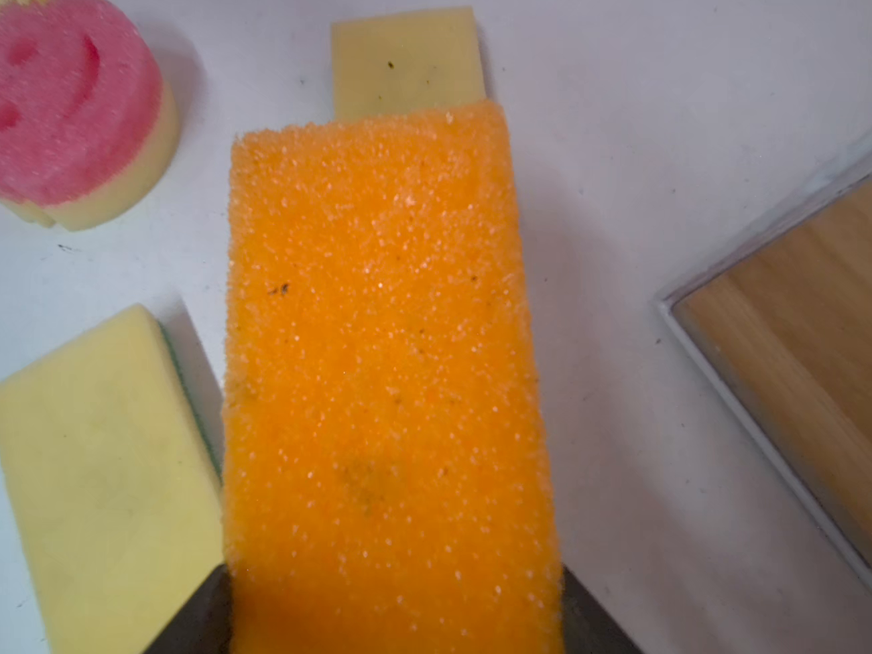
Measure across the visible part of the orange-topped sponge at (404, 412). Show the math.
Real size ≈ 7.1 cm
Opposite edges: (223, 412), (540, 412)
Apparent size = 540 - 223 = 317 px
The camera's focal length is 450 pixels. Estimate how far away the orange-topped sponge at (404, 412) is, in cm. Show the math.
Depth = focal length · real size / apparent size = 450 · 7.1 / 317 = 10.1 cm
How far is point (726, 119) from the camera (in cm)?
21.6
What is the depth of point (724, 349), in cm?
17.2
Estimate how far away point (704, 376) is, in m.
0.181
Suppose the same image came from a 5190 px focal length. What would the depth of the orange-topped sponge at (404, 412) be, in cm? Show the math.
Depth = focal length · real size / apparent size = 5190 · 7.1 / 317 = 116.2 cm
